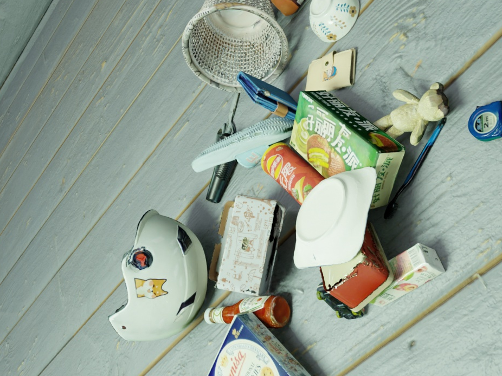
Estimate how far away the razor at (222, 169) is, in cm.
114.2
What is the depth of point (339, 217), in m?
0.750
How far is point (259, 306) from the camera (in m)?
0.928
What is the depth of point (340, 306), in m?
0.780
